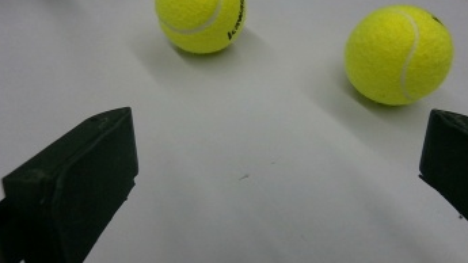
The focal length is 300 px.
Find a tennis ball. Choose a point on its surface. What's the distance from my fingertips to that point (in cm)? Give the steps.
Where the fingertips would meet: at (276, 117), depth ≈ 11.2 cm
Tennis ball: at (398, 45), depth ≈ 17.1 cm
Ahead = object depth − fingertip depth = 17.1 − 11.2 = 5.9 cm
Right of the fingertips ≈ 7.6 cm
Down from the fingertips ≈ -3.8 cm
Straight-line distance = √(ahead² + right² + down²) = √(5.9² + 7.6² + (-3.8)²) = 10.3 cm
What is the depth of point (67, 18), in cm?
25.4
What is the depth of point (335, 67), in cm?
24.0
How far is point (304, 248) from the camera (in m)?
0.141
